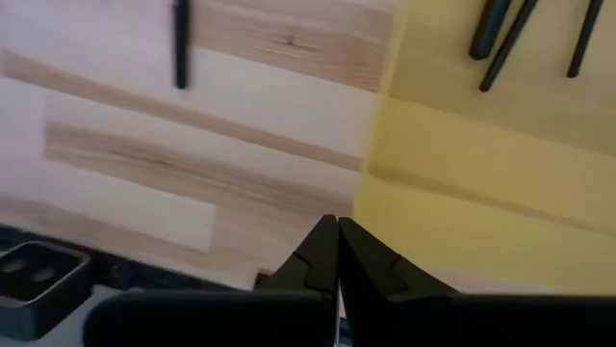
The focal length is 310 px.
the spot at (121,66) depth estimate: 176mm
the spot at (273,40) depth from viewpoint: 166mm
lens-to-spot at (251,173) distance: 188mm
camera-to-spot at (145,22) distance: 168mm
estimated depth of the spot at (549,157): 170mm
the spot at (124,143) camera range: 189mm
